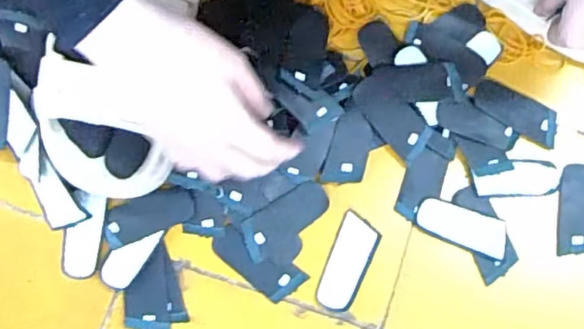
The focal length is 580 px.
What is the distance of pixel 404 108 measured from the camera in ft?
1.528

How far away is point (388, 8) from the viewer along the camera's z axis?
1.589ft

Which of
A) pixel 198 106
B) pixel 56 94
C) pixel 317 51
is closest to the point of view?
pixel 198 106

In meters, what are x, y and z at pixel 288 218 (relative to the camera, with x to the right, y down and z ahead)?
(-0.003, 0.042, 0.450)

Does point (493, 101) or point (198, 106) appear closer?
point (198, 106)

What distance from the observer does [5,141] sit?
444 mm

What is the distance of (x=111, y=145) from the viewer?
0.416 metres

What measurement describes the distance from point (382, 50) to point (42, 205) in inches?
11.58

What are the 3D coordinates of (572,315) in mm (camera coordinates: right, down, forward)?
(214, 116, 441)

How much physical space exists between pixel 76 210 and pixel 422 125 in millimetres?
276

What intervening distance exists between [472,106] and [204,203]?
0.228m

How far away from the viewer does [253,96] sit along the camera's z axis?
377 millimetres

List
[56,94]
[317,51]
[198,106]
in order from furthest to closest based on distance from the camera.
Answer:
[317,51] > [56,94] > [198,106]

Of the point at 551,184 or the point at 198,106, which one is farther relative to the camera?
the point at 551,184

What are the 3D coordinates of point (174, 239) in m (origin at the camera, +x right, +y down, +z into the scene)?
(-0.090, 0.058, 0.445)

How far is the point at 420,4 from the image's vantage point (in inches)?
19.13

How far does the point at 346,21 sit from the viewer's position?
0.477m

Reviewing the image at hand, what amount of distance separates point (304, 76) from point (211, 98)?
10.6 cm

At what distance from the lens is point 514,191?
460 mm

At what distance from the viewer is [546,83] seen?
0.479m

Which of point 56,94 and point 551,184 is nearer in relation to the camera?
point 56,94

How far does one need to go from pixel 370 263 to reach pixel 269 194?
9.5 centimetres

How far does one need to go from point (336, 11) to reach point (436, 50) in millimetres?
88
